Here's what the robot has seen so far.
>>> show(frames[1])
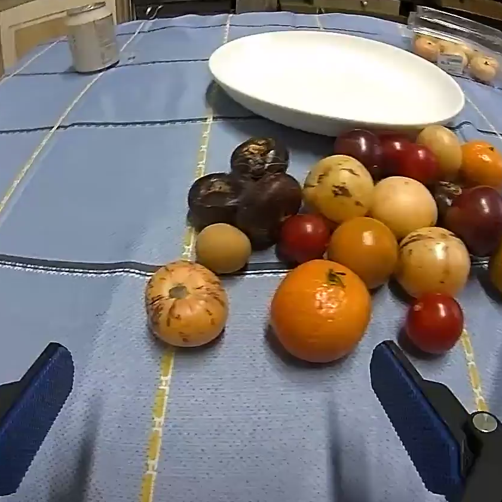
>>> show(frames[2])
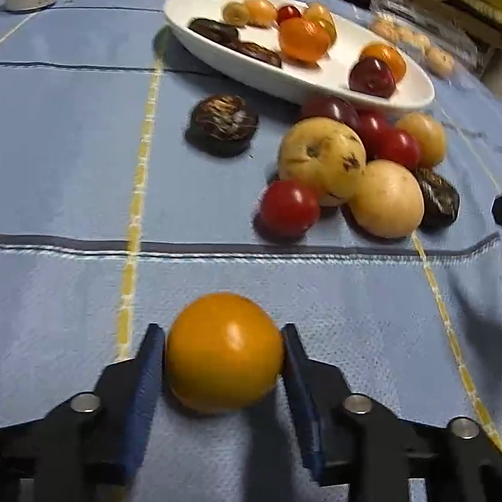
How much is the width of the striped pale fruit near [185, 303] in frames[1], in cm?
3.7 cm
